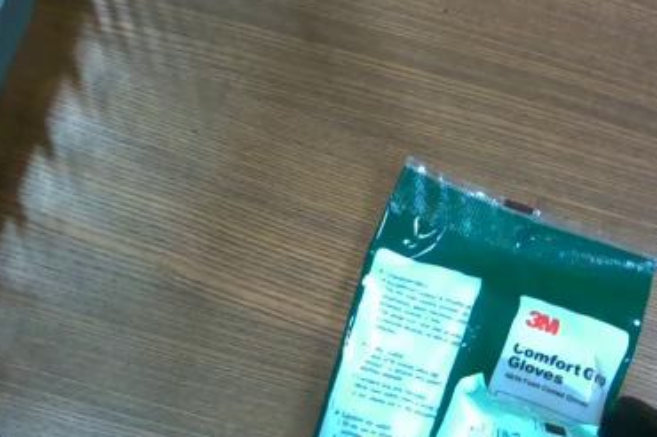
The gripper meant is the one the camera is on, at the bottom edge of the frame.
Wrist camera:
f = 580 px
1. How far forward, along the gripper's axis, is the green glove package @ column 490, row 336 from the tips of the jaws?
0.151 m
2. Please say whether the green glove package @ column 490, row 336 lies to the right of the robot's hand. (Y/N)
Y
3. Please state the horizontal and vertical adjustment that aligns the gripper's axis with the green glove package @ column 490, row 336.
right: 0.089 m, then down: 0.092 m
